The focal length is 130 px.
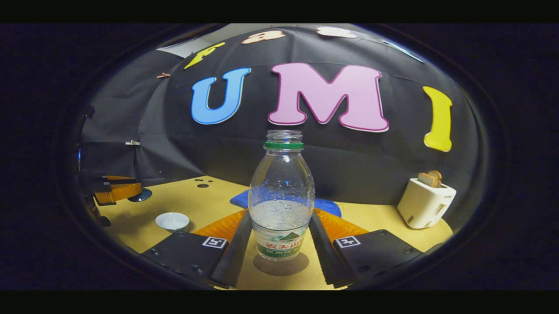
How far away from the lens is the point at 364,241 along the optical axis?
0.060 meters

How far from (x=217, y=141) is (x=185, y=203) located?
0.326m

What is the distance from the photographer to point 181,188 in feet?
1.399

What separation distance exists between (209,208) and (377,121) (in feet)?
1.997

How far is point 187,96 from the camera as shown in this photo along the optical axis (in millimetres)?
425

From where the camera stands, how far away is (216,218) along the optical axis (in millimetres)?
288

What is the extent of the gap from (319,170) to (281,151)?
0.357 metres

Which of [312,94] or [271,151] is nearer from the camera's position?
[271,151]

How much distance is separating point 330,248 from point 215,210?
353 millimetres

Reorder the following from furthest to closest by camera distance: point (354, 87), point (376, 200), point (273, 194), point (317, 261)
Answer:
point (376, 200)
point (354, 87)
point (317, 261)
point (273, 194)

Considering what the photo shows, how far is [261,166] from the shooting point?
11.4 centimetres

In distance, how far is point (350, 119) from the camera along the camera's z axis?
0.336 m

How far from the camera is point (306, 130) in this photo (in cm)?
39.9

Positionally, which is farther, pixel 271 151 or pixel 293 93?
pixel 293 93

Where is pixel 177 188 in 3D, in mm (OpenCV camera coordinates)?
(-434, 99, 419)

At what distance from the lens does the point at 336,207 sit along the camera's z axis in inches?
15.17

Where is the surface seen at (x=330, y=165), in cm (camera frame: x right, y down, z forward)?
(16.8, -0.6, 41.9)

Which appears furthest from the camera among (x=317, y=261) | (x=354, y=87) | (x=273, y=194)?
(x=354, y=87)

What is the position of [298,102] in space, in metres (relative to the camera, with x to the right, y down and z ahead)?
(0.060, -0.235, 0.367)

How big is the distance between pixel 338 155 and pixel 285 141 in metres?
0.345

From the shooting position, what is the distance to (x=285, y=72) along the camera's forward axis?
332mm

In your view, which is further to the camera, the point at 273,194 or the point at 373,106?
the point at 373,106

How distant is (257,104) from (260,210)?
424 mm
